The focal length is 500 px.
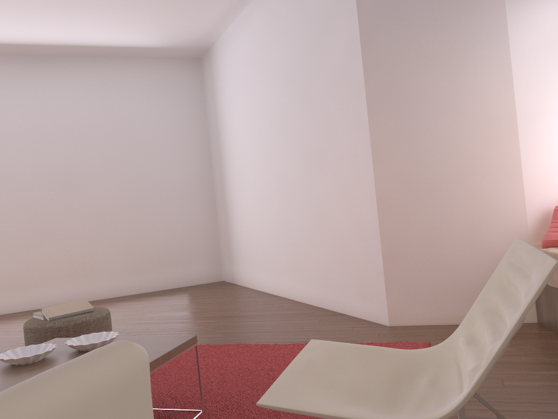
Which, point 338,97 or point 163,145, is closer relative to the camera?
point 338,97

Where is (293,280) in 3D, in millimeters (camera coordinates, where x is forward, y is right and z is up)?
(5193, 149, -729)

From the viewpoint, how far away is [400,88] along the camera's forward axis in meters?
3.69

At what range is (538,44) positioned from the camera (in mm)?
3446

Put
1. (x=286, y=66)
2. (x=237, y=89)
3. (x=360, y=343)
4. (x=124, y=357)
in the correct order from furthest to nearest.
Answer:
(x=237, y=89), (x=286, y=66), (x=360, y=343), (x=124, y=357)

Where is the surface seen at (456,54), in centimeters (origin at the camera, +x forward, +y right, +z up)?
(357, 126, 109)

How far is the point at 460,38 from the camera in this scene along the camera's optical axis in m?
3.56

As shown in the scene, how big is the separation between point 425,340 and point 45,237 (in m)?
5.09

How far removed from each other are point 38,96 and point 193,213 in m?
2.52

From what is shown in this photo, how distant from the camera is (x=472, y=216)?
3571mm

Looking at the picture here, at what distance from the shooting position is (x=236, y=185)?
6473 millimetres

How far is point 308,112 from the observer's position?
15.1 ft

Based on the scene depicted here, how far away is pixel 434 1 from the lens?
3.60m

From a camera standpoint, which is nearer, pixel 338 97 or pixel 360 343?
pixel 360 343

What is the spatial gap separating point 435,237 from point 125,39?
15.1 feet

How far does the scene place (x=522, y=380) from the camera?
97.6 inches

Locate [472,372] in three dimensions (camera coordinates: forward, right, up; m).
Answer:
(1.42, 0.54, -0.46)

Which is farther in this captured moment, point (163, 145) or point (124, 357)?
point (163, 145)

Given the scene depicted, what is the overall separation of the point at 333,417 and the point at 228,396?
131 cm

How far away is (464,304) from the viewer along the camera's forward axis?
3.61 metres

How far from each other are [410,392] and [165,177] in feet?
18.9

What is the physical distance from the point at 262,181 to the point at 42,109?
10.3ft

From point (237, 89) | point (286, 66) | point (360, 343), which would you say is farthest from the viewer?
point (237, 89)
